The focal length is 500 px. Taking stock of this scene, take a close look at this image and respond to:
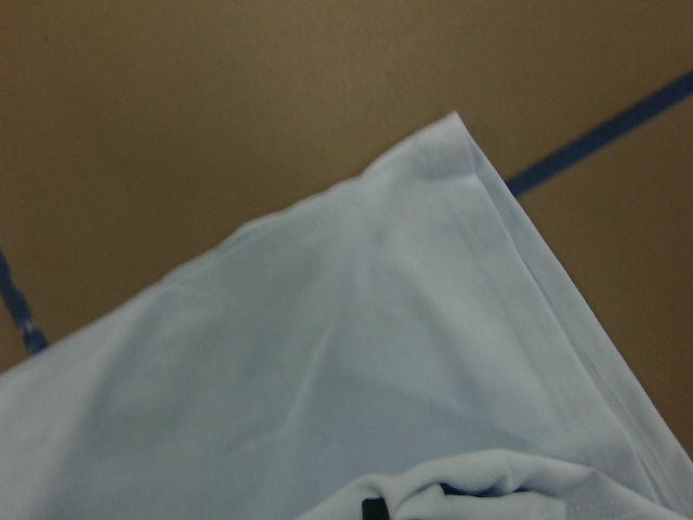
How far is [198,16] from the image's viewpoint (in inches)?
10.19

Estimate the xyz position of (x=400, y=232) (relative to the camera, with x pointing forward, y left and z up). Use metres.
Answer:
(0.238, -0.025, 0.012)

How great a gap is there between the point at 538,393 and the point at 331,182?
13.7cm

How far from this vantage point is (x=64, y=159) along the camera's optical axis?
0.256m

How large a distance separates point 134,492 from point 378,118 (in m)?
0.214

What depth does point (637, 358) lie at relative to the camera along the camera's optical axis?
8.97 inches

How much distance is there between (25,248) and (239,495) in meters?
0.162

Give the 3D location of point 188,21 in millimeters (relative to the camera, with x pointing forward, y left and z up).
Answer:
(259, 82, 123)

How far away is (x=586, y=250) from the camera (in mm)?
234

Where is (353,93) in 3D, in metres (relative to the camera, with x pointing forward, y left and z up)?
(0.248, -0.003, 0.082)

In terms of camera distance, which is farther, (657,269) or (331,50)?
(331,50)

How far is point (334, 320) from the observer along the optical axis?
236 millimetres

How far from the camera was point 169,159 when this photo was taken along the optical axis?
25.1cm

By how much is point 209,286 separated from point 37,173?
0.361 ft

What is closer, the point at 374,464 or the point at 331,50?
the point at 374,464

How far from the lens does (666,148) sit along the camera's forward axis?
23.6 cm

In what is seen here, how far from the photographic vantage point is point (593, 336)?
23.0 centimetres

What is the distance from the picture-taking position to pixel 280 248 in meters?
0.239

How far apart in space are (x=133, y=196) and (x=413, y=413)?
172 millimetres

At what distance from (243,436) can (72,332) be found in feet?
0.324
